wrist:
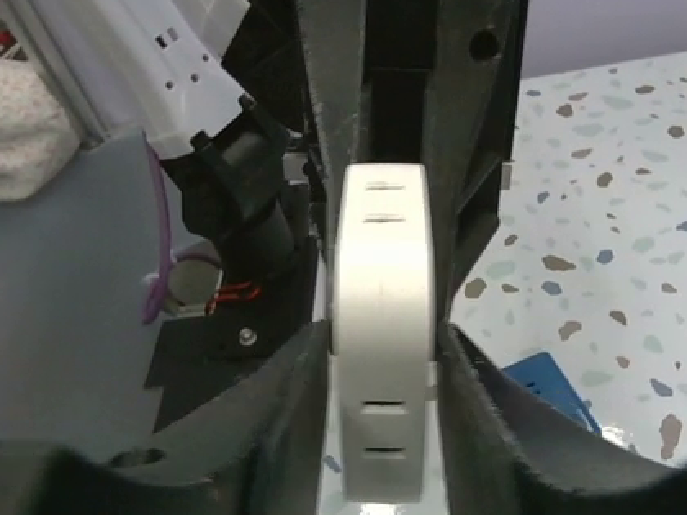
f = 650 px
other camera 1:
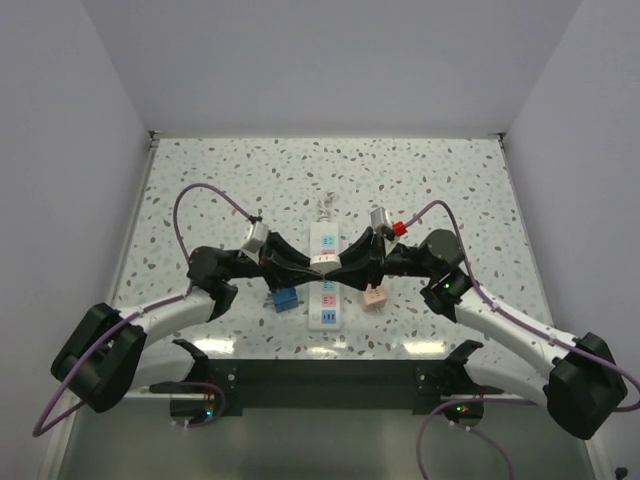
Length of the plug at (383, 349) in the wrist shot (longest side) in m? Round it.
Probably 0.07 m.
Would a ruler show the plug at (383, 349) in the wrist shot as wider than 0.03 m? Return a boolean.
False
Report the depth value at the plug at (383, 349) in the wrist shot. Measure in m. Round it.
Around 0.11 m.
